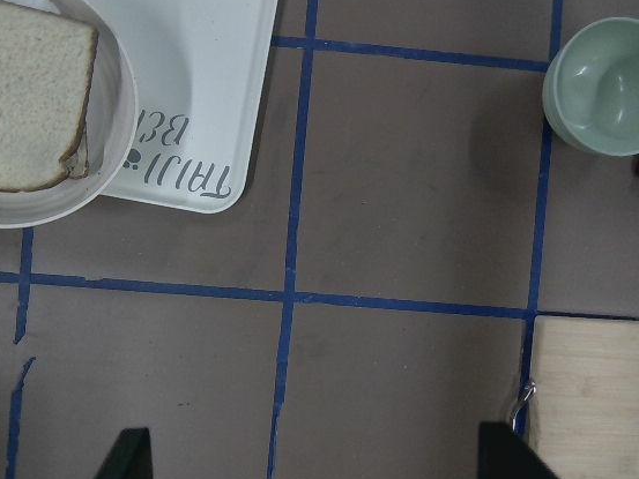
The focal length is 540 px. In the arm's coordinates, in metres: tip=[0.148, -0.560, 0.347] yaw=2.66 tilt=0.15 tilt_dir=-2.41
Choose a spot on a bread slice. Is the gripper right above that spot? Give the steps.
Bread slice: at (13, 65)
Spot straight below the gripper: (267, 316)
Gap right in the picture ≈ -0.196 m
Gap up in the picture ≈ 0.211 m
Picture right, in the arm's axes = (cos(yaw), sin(yaw)) = (cos(2.66), sin(2.66)) = (-0.886, 0.463)
Picture up, in the arm's axes = (-sin(yaw), cos(yaw)) = (-0.463, -0.886)
Move = gap right * picture right + gap up * picture up = -0.196 * (-0.886, 0.463) + 0.211 * (-0.463, -0.886) = (0.076, -0.278) m
Target = tip + move = (0.148, -0.560) + (0.076, -0.278) = (0.224, -0.838) m
Distance to move = sqrt(0.076^2 + (-0.278)^2) = 0.288 m
Lined up (within 0.02 m)? 0.288 >= 0.02, so no
